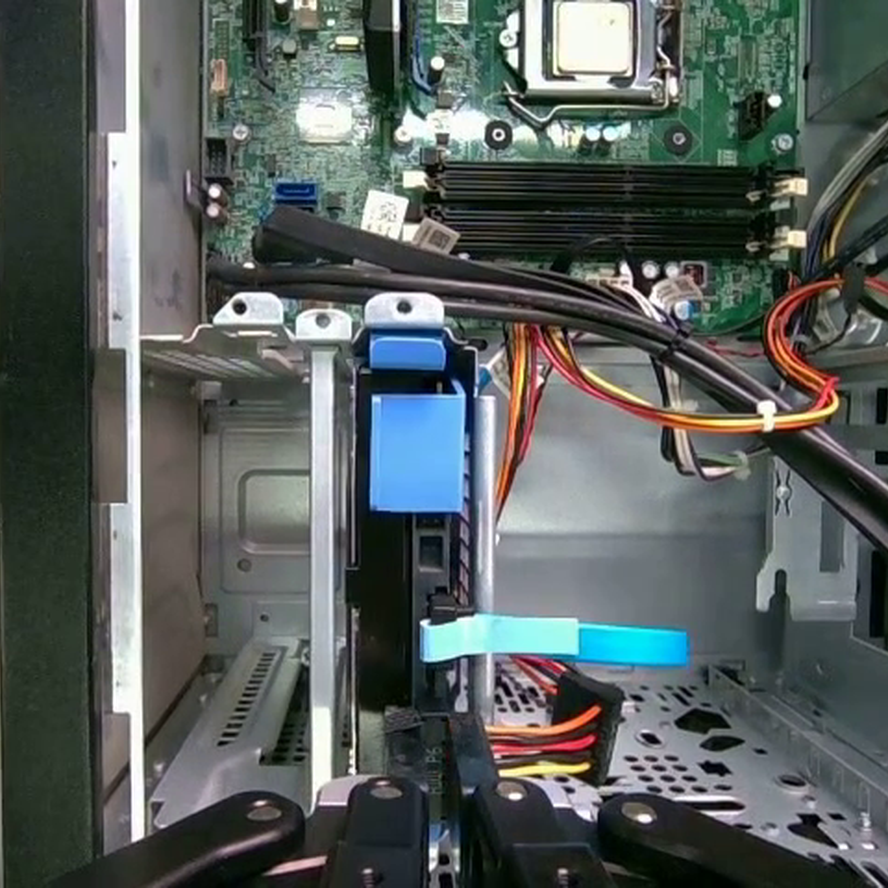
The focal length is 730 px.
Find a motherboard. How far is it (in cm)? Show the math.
Location: (359, 111)
Edge pixels: (206, 165), (792, 165)
Span in the image = 792 - 206 = 586 px
Physical span: about 24.0 cm
Depth = focal length * physical span / span in the image = 730 * 24.0 / 586 = 29.9 cm
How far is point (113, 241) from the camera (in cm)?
14.9
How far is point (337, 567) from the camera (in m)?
0.17
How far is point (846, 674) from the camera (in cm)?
27.0
